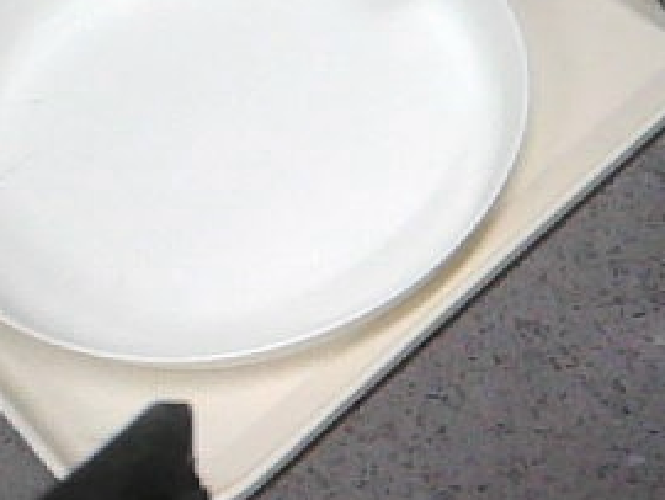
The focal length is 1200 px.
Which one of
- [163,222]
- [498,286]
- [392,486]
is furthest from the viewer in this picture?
[163,222]

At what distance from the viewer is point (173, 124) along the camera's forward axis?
381 mm

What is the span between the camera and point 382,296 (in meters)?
0.327

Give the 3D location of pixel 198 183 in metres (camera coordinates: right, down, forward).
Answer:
(-0.040, -0.020, 0.366)

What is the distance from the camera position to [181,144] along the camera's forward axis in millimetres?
376

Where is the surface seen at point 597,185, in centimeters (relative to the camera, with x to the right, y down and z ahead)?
(7.8, -1.9, 34.9)

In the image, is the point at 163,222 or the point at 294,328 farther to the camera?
the point at 163,222

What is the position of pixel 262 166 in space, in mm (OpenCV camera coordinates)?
(-21, -25, 367)

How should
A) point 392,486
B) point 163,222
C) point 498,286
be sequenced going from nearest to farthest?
point 392,486 < point 498,286 < point 163,222

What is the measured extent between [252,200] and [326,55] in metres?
0.059

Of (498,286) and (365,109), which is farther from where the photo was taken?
(365,109)

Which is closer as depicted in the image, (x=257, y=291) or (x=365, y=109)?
(x=257, y=291)

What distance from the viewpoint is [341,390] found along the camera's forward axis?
319 mm

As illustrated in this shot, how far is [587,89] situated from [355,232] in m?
0.088

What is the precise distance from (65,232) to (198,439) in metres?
0.083

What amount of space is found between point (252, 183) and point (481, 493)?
11.7cm

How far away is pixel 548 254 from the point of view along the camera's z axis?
13.44 inches

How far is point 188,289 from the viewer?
1.136 feet

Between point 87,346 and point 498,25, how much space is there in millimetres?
153

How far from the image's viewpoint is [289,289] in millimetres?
341

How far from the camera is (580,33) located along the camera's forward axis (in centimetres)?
38.2

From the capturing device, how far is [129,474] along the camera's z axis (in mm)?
98

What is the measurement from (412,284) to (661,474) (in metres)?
0.082
